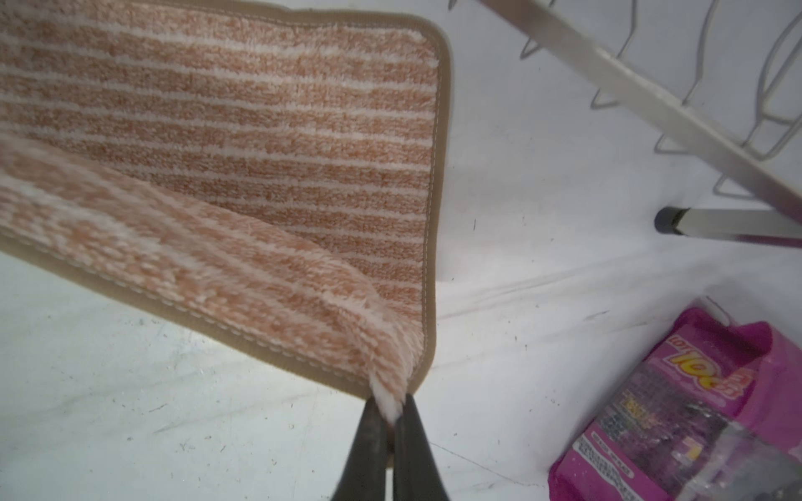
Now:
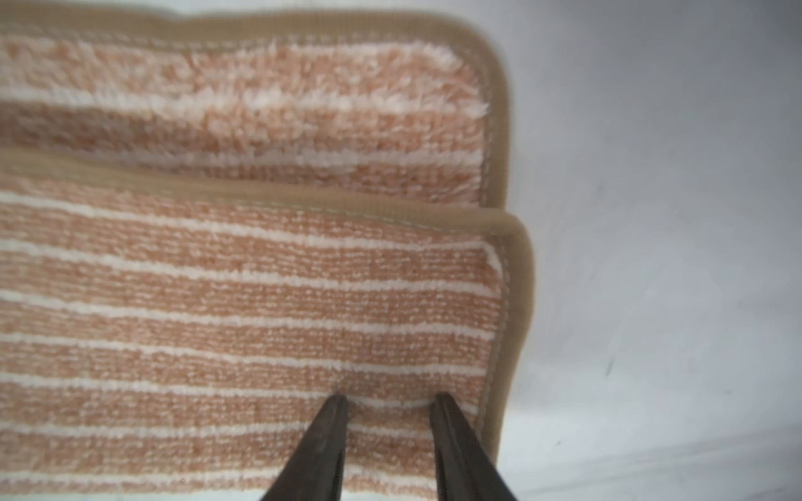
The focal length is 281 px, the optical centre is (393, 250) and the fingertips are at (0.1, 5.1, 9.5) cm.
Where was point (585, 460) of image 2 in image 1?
[473, 292]
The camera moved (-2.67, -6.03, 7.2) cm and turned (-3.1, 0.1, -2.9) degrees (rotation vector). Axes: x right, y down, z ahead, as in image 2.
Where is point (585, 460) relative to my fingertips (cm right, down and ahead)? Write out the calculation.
In image 1: (473, 292)
Lens distortion: small
Without the rotation = (473, 292) rotated by (3.1, -0.1, 2.9) degrees = (470, 280)
Parallax in y = 280 - 460 = -180 px
Pixels from centre = 280 - 250 = 30 px
Depth = (focal length * move down - pixels from centre * move ahead) / parallax = (281 * (-6.03) - 30 * 7.2) / (-180) = (-1694.43 - 216) / (-180) = -1910.43 / (-180) = 10.6 cm
Right of the camera: about 7.3 cm
Down from the camera: about 7.4 cm
From the fingertips = (right, down, depth) - fingertips = (7.3, 7.4, 10.6) - (0.1, 5.1, 9.5) = (7.2, 2.3, 1.1) cm
Between the fingers? no
